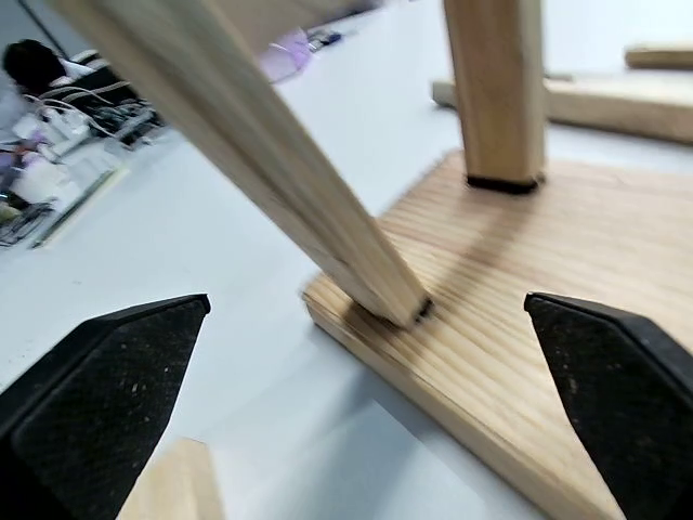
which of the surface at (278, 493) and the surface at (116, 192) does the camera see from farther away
The surface at (116, 192)
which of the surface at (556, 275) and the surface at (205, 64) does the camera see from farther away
The surface at (556, 275)
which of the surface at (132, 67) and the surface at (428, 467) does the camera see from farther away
The surface at (428, 467)
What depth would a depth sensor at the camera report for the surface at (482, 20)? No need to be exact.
13 centimeters
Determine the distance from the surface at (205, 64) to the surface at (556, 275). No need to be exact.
13 centimeters
